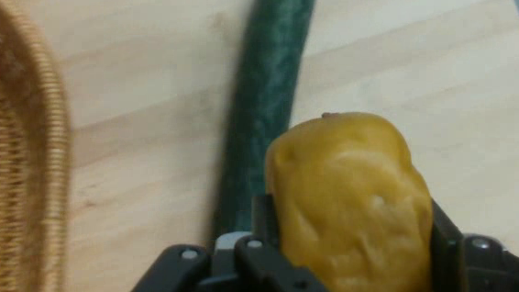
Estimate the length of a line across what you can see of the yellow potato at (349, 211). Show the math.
True size ≈ 4.2 cm
Opposite edges: (276, 211), (432, 211)
Size in pixels = 432 - 276 = 156 px
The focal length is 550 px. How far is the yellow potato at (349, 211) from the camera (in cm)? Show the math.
Depth = focal length × true size / size in pixels = 550 × 4.2 / 156 = 14.8 cm
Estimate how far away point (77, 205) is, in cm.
34.4
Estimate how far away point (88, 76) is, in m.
0.36
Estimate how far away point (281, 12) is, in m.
0.32
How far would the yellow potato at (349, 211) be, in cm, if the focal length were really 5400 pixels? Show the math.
Depth = focal length × true size / size in pixels = 5400 × 4.2 / 156 = 145.4 cm
